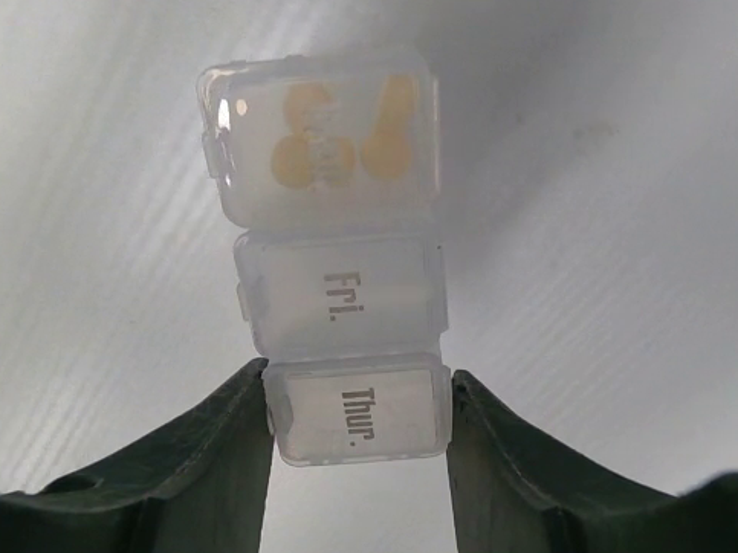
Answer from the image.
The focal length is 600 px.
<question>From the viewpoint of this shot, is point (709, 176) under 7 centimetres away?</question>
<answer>no</answer>
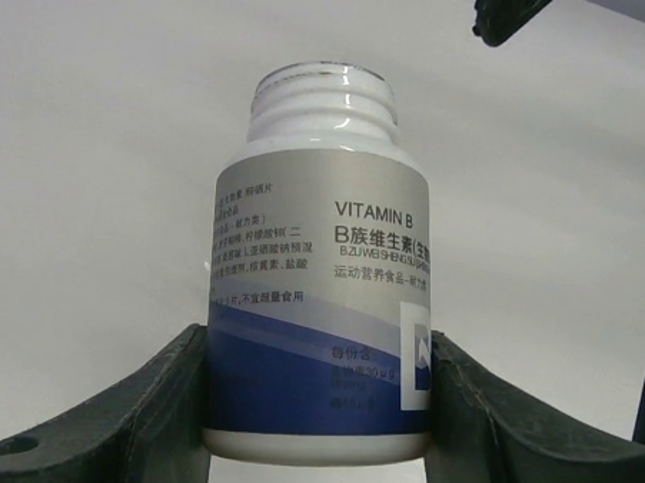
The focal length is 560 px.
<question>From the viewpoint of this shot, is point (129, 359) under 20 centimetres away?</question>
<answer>no</answer>
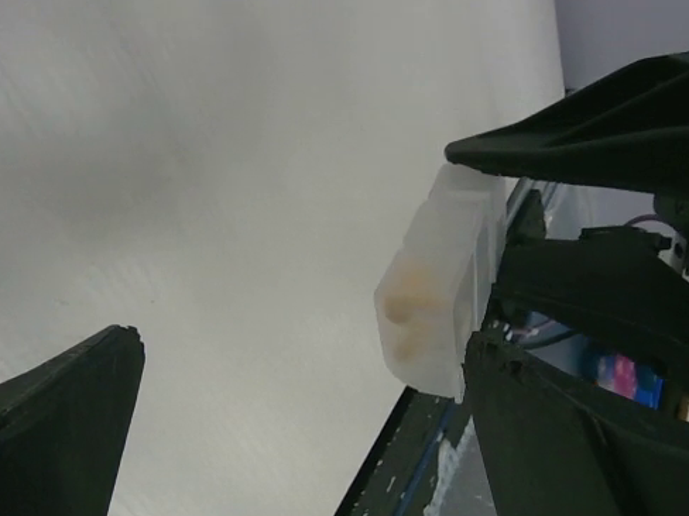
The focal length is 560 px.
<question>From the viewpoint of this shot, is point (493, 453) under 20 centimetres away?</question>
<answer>yes</answer>
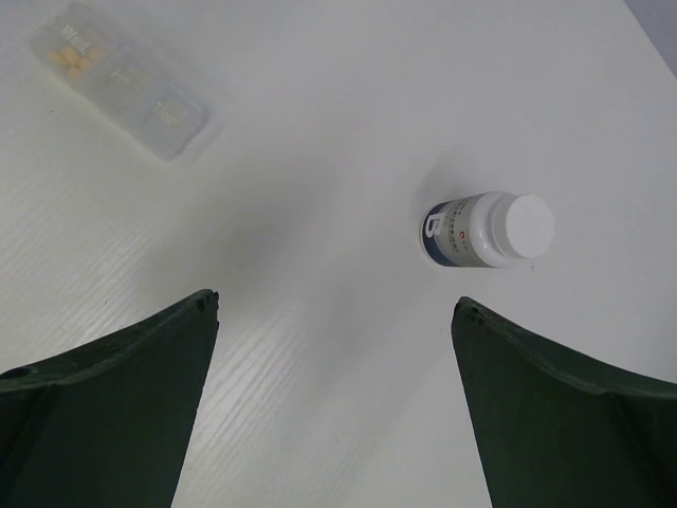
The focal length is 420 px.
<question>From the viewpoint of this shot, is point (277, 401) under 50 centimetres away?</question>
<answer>yes</answer>
